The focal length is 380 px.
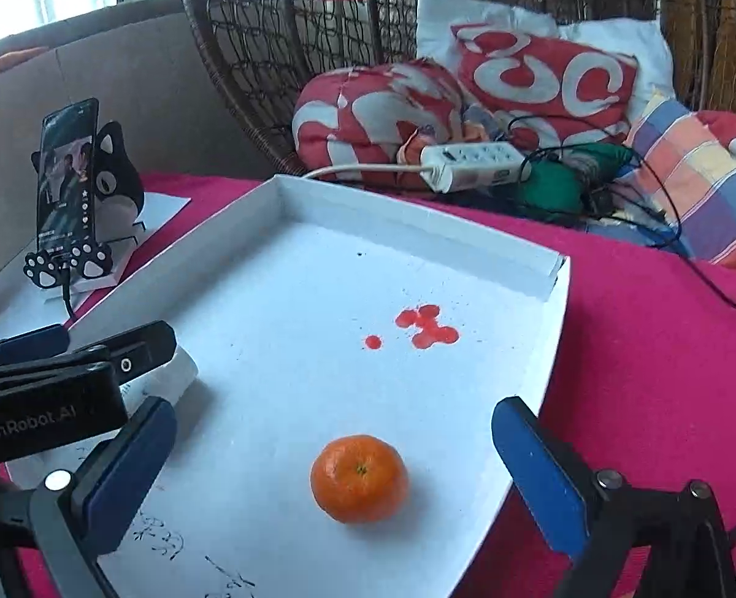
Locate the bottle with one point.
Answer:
[172,373]

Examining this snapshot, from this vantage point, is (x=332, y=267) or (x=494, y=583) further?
(x=332, y=267)

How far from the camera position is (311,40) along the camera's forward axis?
0.513 meters

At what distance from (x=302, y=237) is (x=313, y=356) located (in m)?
0.126

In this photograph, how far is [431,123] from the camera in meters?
0.420

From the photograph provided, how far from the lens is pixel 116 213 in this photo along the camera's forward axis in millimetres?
297

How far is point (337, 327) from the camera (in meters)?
0.239

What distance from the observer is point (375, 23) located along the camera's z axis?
0.589m

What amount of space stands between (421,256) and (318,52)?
0.460m

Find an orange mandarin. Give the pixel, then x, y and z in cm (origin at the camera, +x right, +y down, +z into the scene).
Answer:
[359, 478], at (-0.2, 7.2, 14.0)

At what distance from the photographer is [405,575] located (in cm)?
13.3

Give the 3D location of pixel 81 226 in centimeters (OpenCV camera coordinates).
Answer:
(-24.6, -6.2, 25.5)

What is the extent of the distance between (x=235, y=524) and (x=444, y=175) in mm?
336

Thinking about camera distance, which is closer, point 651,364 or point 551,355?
point 551,355

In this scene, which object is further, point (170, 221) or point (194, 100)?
point (194, 100)

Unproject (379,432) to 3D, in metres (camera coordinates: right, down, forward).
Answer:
(0.007, 0.068, 0.186)

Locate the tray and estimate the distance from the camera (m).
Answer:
[338,272], 0.277 m

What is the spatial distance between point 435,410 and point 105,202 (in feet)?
1.116

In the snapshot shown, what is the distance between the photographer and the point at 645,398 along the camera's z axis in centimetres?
18.3

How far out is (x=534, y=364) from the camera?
7.84 inches
